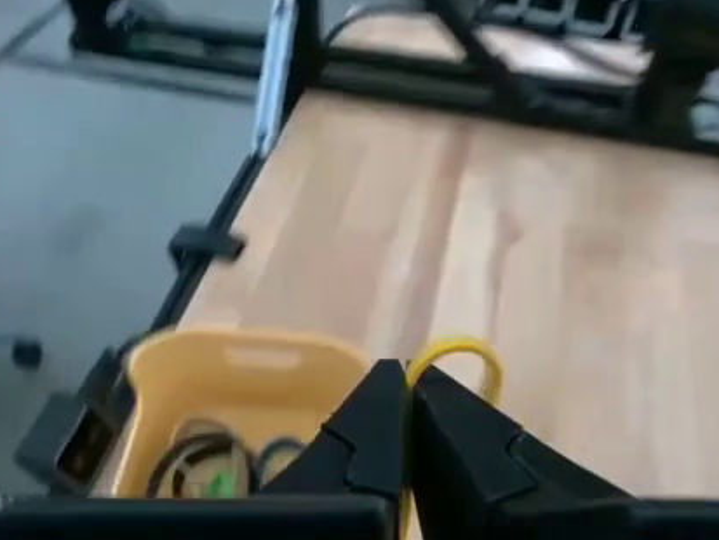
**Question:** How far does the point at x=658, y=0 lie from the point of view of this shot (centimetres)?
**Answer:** Approx. 48.7cm.

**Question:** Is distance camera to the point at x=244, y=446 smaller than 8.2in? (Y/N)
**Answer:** N.

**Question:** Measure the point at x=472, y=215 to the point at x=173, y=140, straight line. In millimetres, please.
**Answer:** Approx. 1491mm.

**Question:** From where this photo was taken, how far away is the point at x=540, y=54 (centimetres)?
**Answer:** Approx. 63.6cm.

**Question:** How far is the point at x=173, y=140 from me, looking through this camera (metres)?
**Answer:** Approx. 1.764m.

